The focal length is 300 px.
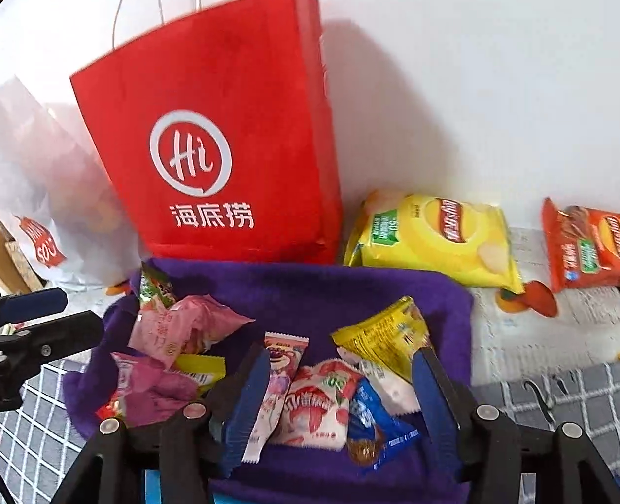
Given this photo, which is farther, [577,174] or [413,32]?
[577,174]

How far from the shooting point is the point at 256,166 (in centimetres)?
23.3

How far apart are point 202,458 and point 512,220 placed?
16.59 inches

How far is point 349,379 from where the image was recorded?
0.197m

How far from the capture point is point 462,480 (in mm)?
53

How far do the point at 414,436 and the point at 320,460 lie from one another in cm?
7.0

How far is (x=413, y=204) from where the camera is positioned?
0.314 metres

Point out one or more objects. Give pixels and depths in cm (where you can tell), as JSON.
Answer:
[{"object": "pink bear lollipop packet", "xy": [276, 383]}, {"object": "red paper bag", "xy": [217, 136], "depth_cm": 21.9}, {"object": "yellow triangular packet", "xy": [384, 334], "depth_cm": 19.3}, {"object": "white plastic bag", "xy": [34, 185]}, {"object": "purple towel", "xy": [315, 295], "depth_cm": 29.1}, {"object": "strawberry packet", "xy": [317, 403], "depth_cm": 18.6}]

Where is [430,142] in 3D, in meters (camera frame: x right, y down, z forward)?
(0.129, -0.123, 0.303)

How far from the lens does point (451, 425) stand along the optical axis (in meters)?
0.064

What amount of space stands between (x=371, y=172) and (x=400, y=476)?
12.07 inches

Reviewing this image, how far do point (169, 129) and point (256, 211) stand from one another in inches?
4.18

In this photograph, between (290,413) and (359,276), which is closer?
(290,413)

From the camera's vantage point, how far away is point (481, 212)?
0.305 meters

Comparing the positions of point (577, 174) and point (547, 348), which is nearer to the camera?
point (547, 348)

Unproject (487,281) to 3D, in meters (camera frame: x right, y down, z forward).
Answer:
(0.175, 0.027, 0.263)

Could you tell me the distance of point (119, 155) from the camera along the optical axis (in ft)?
0.802

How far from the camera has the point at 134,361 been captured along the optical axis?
19.4cm
